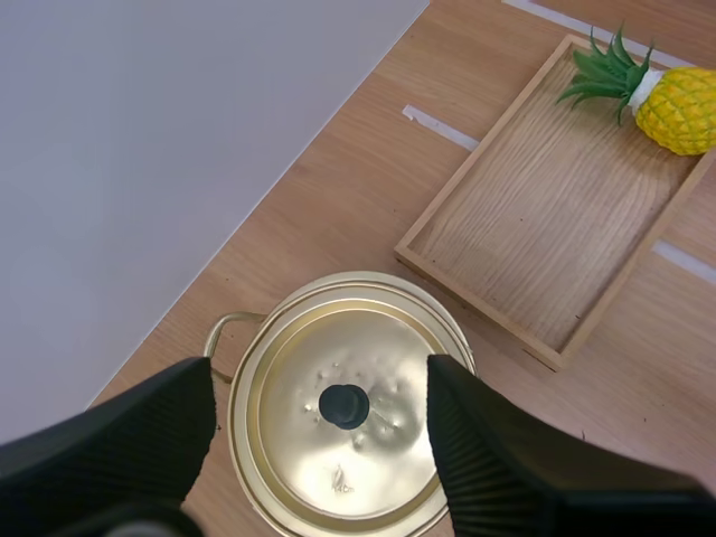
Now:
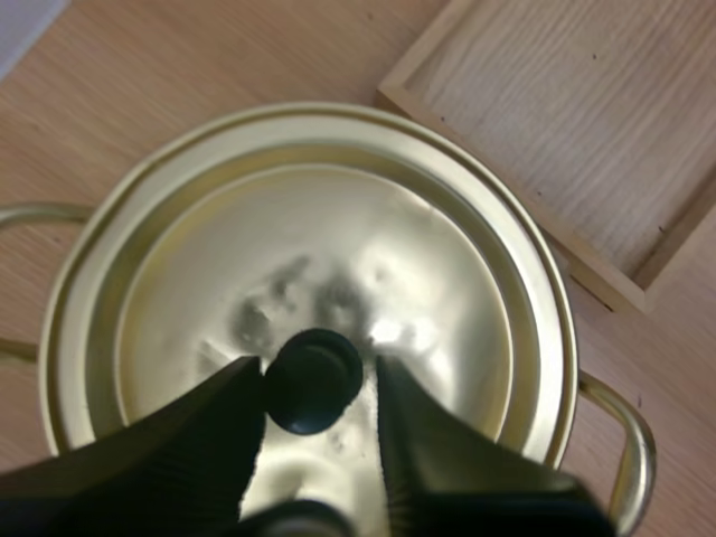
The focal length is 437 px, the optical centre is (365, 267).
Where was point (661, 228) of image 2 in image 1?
[577, 316]
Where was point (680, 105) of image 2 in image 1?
[580, 242]
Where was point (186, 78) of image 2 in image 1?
[299, 250]
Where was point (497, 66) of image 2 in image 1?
[464, 230]
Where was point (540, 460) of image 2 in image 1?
hidden
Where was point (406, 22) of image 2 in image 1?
[414, 211]
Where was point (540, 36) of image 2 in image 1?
[488, 212]
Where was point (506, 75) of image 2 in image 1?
[469, 234]
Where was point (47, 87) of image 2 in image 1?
[234, 260]
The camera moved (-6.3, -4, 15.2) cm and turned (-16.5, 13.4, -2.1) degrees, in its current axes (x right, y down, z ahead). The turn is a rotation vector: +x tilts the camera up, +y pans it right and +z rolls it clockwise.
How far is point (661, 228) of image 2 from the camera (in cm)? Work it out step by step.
In image 1: (577, 316)
Lens distortion: small
Corrected for the turn = (577, 316) rotated by (16.5, -13.4, 2.1) degrees = (463, 195)
Disparity in x = 463 - 661 = -198 px
Pixels from centre = 463 - 365 = 98 px
Depth = (focal length * move right - pixels from centre * move ahead) / disparity = (437 * (-6.3) - 98 * 15.2) / (-198) = (-2753.1 - 1489.6) / (-198) = -4242.7 / (-198) = 21.4 cm
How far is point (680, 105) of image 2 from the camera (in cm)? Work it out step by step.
In image 1: (580, 242)
Lens distortion: small
Corrected for the turn = (580, 242) rotated by (16.5, -13.4, 2.1) degrees = (475, 123)
Disparity in x = 475 - 680 = -205 px
Pixels from centre = 475 - 365 = 110 px
Depth = (focal length * move right - pixels from centre * move ahead) / disparity = (437 * (-6.3) - 110 * 15.2) / (-205) = (-2753.1 - 1672) / (-205) = -4425.1 / (-205) = 21.6 cm
